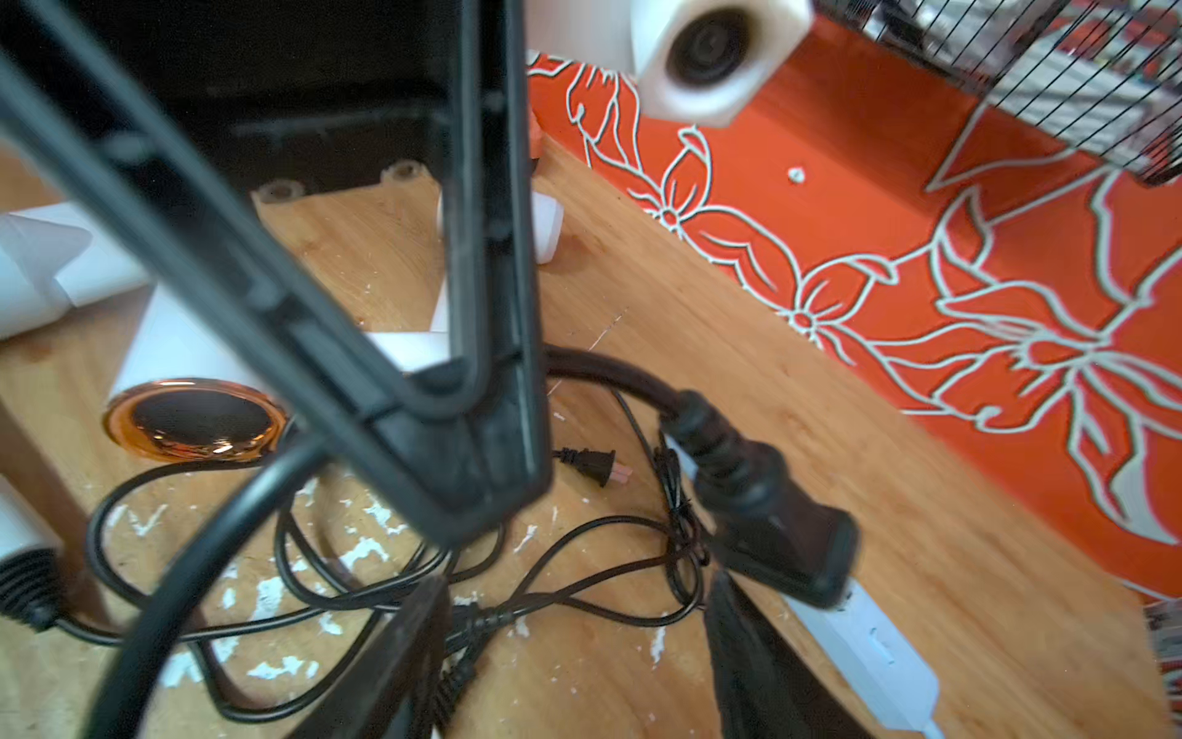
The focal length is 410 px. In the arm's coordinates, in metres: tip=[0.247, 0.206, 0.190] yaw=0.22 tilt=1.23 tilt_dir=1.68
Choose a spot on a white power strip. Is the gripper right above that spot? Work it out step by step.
White power strip: at (877, 645)
Going straight down, the gripper lands at: (486, 697)
Gap right in the picture ≈ 0.251 m
Gap up in the picture ≈ 0.032 m
Picture right, in the arm's axes = (cos(yaw), sin(yaw)) = (cos(0.22), sin(0.22)) = (0.976, 0.218)
Picture up, in the arm's axes = (-sin(yaw), cos(yaw)) = (-0.218, 0.976)
Move = gap right × picture right + gap up × picture up = 0.251 × (0.976, 0.218) + 0.032 × (-0.218, 0.976) = (0.238, 0.086) m
Target = tip + move = (0.247, 0.206) + (0.238, 0.086) = (0.485, 0.292) m
Length of the move = √(0.238² + 0.086²) = 0.253 m
Lined up (within 0.02 m)? 0.253 ≥ 0.02, so no
